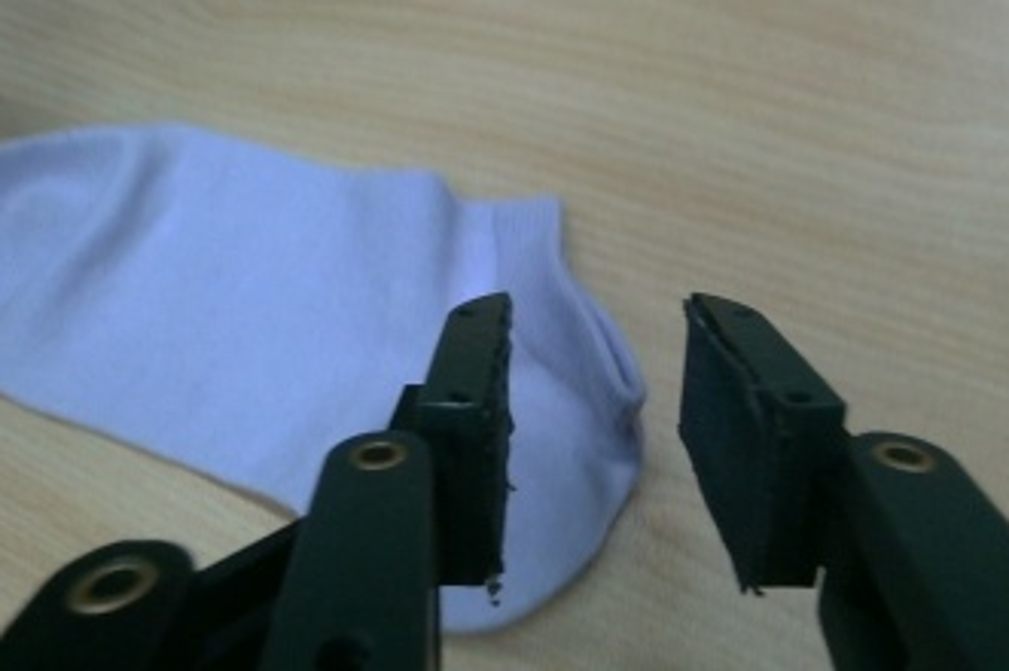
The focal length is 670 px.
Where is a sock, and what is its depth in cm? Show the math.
Pixel: (193, 288)
Edge pixels: (214, 474), (373, 172)
Size in the image = sqrt((373 - 214)**2 + (474 - 172)**2) = 341 px
True size ~ 8.2 cm
Depth = focal length * true size / size in the image = 670 * 8.2 / 341 = 16.1 cm
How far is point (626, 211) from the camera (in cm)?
16.7
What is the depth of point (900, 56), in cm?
18.9
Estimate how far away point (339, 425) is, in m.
0.141
